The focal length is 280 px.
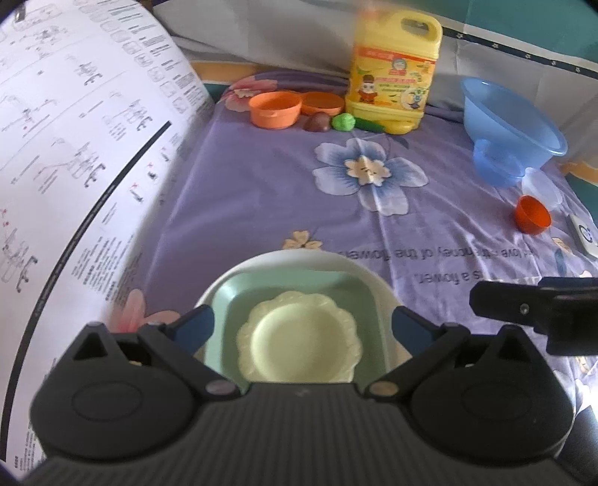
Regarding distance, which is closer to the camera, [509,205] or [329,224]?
[329,224]

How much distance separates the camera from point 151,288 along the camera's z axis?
0.837 ft

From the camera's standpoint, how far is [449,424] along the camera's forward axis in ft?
0.14

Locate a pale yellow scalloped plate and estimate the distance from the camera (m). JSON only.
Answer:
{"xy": [299, 340], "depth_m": 0.217}

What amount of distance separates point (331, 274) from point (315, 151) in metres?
0.23

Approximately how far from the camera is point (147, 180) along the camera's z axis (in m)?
0.35

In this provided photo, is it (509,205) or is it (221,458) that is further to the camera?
(509,205)

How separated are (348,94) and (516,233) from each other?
36.4 centimetres

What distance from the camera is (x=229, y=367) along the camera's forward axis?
19.9 centimetres

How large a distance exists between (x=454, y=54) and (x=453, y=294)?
56.0 centimetres

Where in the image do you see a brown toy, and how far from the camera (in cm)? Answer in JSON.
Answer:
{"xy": [316, 121], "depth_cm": 43.6}

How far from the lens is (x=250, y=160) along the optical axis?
1.265 feet

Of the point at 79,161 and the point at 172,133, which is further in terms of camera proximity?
the point at 172,133

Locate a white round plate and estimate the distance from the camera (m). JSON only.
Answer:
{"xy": [366, 270], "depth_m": 0.248}

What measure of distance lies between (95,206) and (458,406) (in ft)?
1.20

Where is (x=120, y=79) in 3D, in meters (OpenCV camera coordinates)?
(-0.298, -0.265, 0.326)

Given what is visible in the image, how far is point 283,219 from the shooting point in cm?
31.6

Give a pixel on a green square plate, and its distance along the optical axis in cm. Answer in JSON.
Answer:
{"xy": [299, 286], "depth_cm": 24.8}

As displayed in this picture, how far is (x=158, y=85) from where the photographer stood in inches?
16.01

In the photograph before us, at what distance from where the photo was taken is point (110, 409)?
43 millimetres

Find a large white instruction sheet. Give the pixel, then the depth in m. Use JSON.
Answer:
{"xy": [75, 168], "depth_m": 0.247}

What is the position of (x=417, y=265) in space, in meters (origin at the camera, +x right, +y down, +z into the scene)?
(0.124, 0.028, 0.277)
